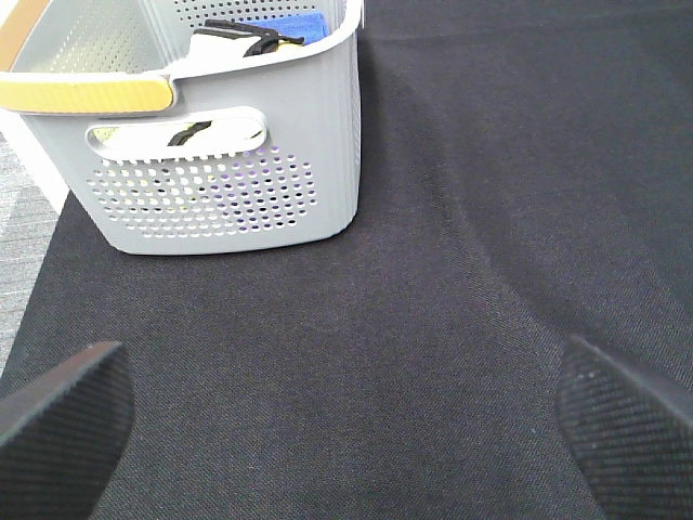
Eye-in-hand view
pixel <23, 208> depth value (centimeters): 154.3
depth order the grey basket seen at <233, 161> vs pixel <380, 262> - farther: pixel <380, 262>
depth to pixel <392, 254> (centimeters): 45.3
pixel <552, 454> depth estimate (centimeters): 34.1
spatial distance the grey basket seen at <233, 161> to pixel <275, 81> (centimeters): 7.5
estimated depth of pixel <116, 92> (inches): 12.6
